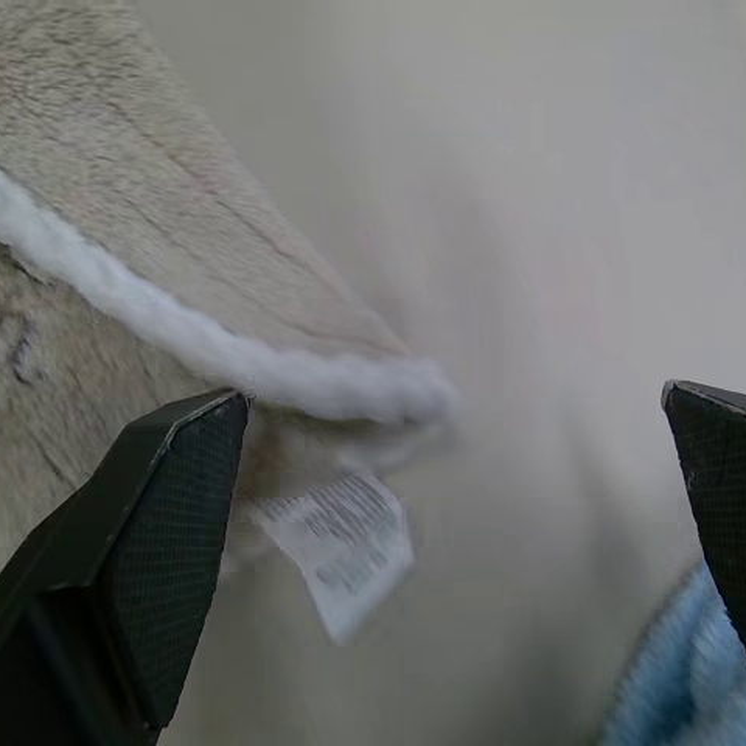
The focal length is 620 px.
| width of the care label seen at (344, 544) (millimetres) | 26 |
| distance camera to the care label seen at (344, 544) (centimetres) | 13 |
